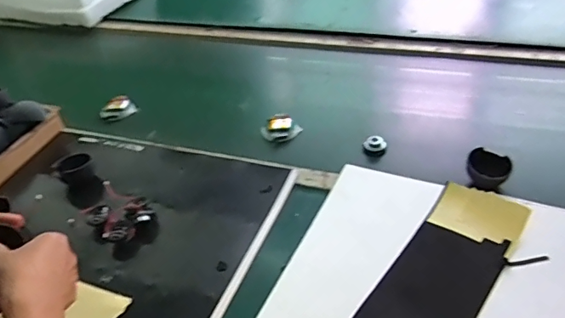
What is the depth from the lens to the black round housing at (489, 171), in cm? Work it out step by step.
Edge pixels: (466, 161), (509, 176)
True size parallel to the image plane ~ 6.2 cm
Apparent size = sqrt((509 - 466)**2 + (176 - 161)**2) = 46 px
Focal length ~ 490 px
Distance from the camera = focal length * true size / apparent size = 490 * 6.2 / 46 = 66.0 cm
